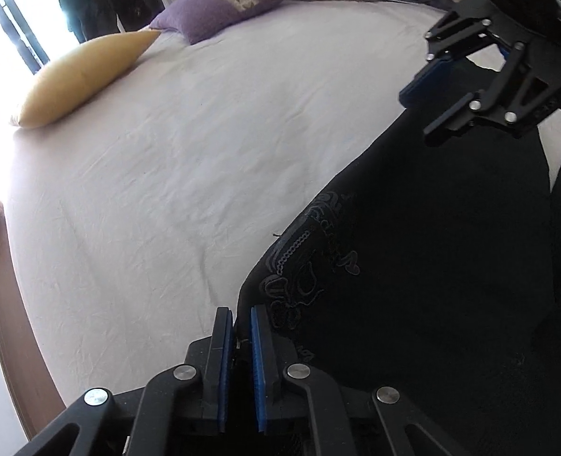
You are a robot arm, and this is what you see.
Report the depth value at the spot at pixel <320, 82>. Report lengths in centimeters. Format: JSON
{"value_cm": 45.9}
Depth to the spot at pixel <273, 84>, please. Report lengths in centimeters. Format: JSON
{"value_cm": 47.2}
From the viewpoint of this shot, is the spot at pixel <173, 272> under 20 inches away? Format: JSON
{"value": true}
